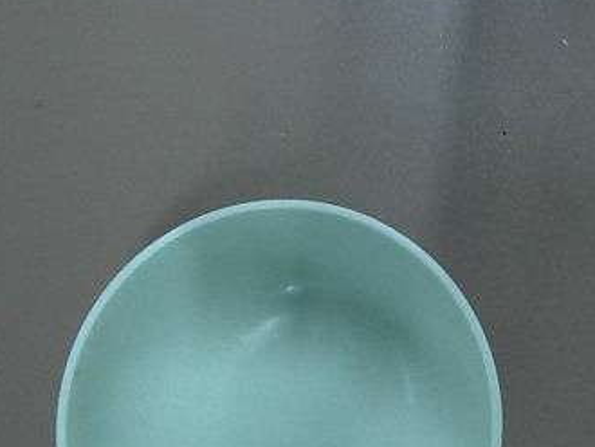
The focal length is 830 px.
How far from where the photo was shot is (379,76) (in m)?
0.33

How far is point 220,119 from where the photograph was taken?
334 mm

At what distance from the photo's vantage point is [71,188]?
1.106 ft

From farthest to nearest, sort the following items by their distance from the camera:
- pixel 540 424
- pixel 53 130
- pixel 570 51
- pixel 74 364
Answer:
pixel 53 130, pixel 570 51, pixel 540 424, pixel 74 364

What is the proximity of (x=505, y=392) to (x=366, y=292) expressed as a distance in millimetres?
65

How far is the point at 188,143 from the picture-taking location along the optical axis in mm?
334

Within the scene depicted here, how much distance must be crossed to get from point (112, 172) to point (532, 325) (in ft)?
0.56

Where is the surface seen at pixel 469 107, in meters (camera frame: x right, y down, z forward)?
(0.067, -0.046, 0.321)

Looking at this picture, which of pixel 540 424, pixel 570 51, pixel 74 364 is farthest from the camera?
pixel 570 51

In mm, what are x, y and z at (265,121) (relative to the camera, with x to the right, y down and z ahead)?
(-12, -40, 331)

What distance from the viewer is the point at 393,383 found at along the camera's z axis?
0.30 meters

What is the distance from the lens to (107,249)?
1.085 feet

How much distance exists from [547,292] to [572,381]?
0.03m

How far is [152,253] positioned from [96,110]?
0.315 ft

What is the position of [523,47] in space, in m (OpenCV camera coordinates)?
(0.089, -0.070, 0.322)

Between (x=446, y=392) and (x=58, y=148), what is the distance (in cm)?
17.9

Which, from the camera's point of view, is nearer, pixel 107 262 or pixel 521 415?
pixel 521 415

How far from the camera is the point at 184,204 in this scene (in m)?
0.33

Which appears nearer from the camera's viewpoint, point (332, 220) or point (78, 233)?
point (332, 220)

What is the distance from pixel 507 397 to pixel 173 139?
16.2 cm

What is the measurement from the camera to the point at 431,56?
1.072ft

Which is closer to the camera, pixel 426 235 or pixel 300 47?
pixel 426 235

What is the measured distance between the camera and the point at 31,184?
34.0 centimetres
